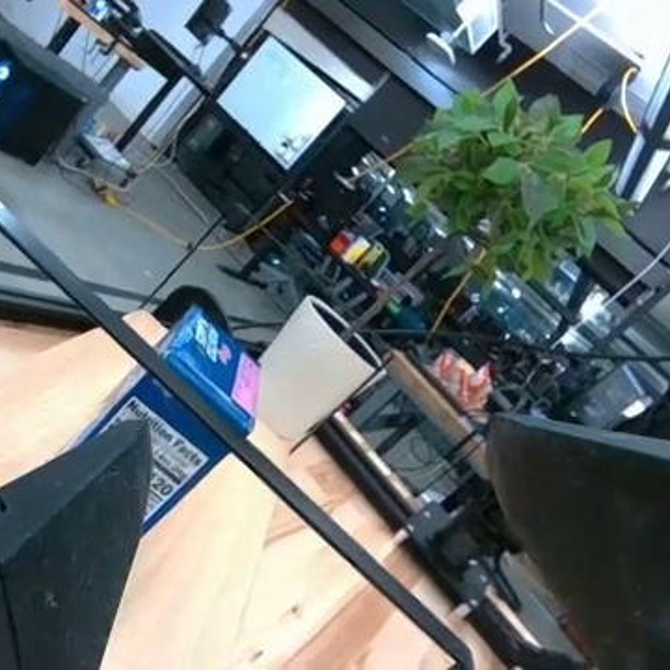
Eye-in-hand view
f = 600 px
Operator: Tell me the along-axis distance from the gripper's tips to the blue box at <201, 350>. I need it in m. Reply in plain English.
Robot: The forward distance from the fingertips along the gripper's pointing direction to the blue box at <201, 350> is 0.101 m.
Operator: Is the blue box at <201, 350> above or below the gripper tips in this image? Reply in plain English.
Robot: In the image, the blue box at <201, 350> is above the gripper tips.
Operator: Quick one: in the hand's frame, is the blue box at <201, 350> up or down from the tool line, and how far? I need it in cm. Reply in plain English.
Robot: The up/down offset of the blue box at <201, 350> from the tool axis, in the gripper's own frame, is 2.2 cm down.
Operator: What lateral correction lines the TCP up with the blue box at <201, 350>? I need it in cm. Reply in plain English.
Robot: For the fingers to line up with the blue box at <201, 350>, the hand should shift 3.2 cm to the left.
